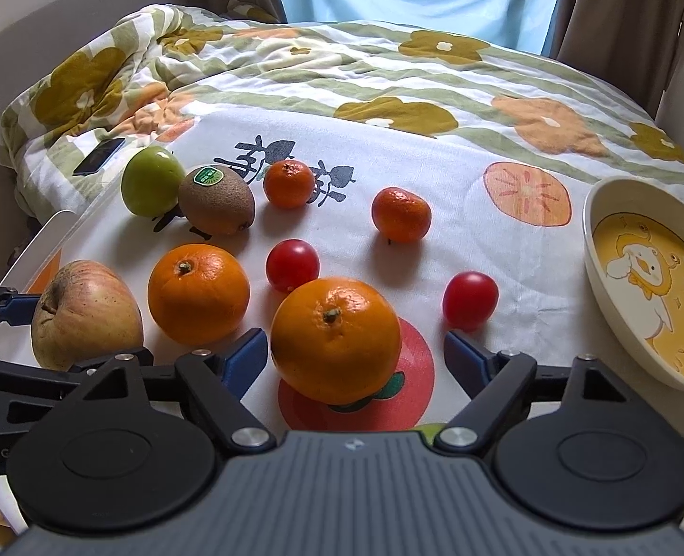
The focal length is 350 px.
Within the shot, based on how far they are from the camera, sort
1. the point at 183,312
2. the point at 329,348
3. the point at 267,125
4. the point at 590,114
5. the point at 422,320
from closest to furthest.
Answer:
the point at 329,348
the point at 183,312
the point at 422,320
the point at 267,125
the point at 590,114

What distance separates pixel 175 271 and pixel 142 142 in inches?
27.52

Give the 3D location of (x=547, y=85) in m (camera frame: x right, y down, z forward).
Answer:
(0.576, -0.532, 0.762)

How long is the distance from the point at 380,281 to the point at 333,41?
1028 millimetres

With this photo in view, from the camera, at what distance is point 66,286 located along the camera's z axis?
14.1 cm

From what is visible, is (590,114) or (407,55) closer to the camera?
(590,114)

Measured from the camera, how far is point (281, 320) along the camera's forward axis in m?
0.152

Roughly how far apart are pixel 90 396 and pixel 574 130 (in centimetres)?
90.5

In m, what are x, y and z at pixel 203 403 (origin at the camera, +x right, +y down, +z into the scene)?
(-0.031, 0.028, 0.071)

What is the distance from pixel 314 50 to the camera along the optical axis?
2.867ft

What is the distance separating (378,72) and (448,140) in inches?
15.37

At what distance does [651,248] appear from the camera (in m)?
0.212

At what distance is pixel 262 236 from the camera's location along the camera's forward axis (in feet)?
0.783

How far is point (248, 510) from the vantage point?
0.042 m

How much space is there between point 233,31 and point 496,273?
1.236m

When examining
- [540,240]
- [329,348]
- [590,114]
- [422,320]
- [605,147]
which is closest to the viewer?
[329,348]

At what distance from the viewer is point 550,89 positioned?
2.459ft

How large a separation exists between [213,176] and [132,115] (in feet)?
2.551

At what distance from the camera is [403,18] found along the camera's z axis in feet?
3.864

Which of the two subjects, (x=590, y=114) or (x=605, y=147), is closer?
(x=605, y=147)

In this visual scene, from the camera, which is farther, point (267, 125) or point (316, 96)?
point (316, 96)

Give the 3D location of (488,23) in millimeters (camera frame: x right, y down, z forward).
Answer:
(594, -1027, 1080)

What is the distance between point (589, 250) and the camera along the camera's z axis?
0.587 ft
